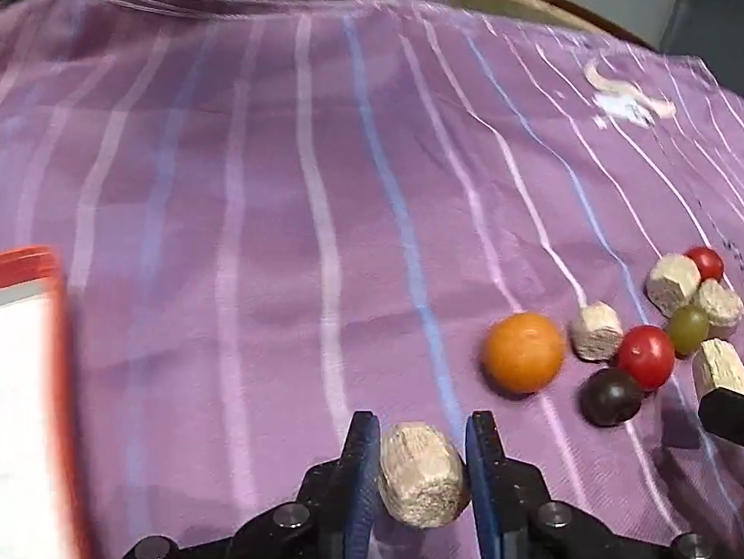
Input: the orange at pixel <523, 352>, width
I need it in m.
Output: 0.039
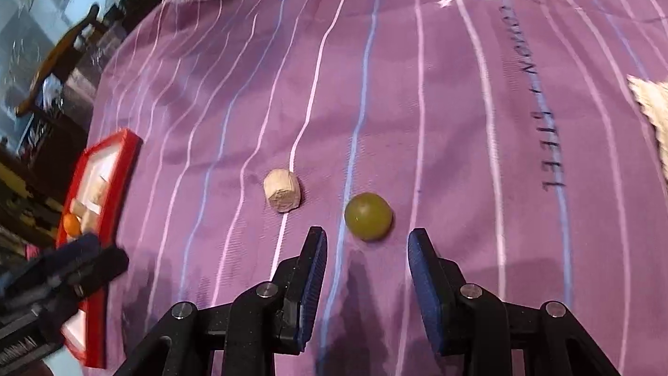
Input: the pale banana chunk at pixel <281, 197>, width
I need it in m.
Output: 0.023
